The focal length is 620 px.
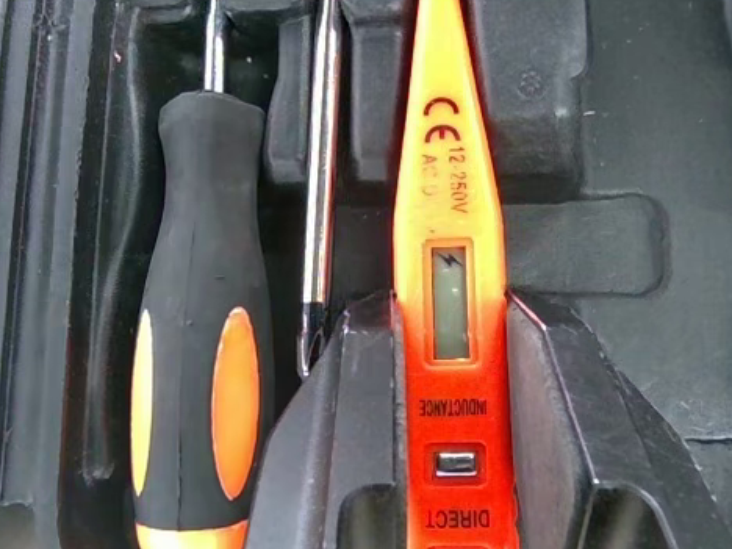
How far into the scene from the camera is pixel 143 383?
10.5 cm

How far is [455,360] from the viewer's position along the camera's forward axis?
0.089 metres

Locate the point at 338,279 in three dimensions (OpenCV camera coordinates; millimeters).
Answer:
(-5, 1, 117)

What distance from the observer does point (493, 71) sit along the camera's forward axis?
0.332ft

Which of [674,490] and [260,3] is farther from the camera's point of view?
[260,3]

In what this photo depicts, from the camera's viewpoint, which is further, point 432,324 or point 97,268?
point 97,268

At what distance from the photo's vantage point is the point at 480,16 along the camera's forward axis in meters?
0.103

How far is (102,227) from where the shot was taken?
112 mm

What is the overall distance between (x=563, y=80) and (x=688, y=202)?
1.35 inches

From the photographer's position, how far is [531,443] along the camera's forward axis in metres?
0.076

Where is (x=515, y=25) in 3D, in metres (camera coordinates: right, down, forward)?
(0.025, -0.042, 0.102)

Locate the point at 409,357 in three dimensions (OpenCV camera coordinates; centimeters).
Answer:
(0.6, 1.2, 9.0)

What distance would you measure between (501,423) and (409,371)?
1.5 cm

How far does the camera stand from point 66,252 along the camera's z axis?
10.8 cm

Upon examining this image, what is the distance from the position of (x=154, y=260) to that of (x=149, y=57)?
4.0 cm

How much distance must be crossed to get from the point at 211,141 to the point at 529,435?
73mm

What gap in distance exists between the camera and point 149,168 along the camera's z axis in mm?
114

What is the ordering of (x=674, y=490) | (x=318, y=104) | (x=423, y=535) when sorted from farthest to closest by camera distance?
(x=318, y=104) > (x=423, y=535) > (x=674, y=490)

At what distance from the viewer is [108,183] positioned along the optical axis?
0.113 meters

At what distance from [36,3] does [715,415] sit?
0.469 ft

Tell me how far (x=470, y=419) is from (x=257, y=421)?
0.038 meters

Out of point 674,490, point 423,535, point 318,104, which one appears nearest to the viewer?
point 674,490

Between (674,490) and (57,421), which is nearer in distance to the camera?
(674,490)
